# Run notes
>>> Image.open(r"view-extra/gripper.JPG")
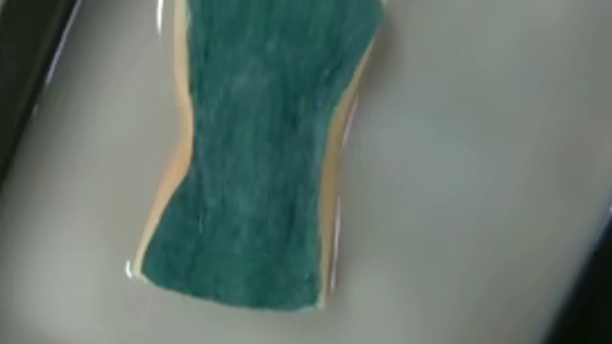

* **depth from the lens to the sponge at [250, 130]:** 7.4 in.
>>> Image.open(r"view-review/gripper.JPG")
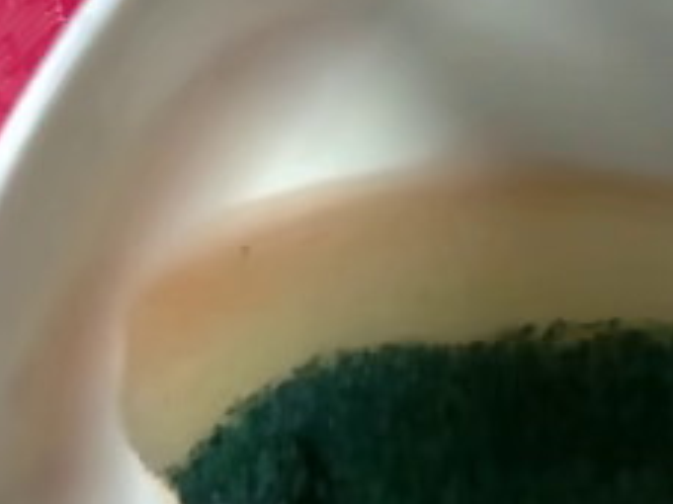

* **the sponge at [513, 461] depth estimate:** 2.8 in.
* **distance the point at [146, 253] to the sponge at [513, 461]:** 1.3 in.
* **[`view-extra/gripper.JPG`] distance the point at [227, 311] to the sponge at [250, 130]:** 2.5 in.
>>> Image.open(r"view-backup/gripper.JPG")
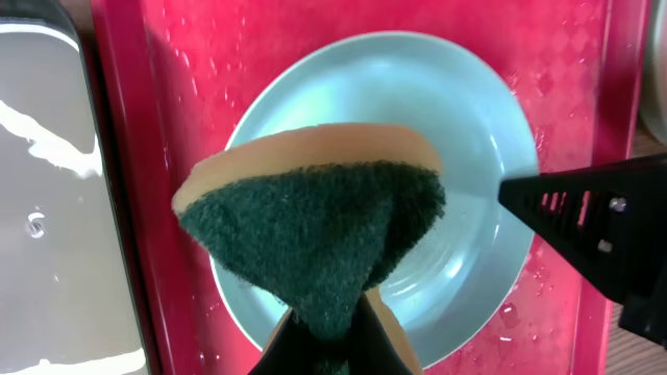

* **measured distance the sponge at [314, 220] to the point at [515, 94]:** 7.7 in.
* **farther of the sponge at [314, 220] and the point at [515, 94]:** The point at [515, 94].
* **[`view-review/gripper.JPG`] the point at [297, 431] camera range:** 3.0 in.
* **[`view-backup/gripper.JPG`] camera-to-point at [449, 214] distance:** 8.1 in.
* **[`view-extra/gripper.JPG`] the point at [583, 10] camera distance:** 8.7 in.
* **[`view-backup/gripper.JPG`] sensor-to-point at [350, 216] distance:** 2.5 in.
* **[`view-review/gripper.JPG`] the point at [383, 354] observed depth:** 2.9 in.
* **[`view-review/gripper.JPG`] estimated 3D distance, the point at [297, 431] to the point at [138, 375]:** 0.6 in.
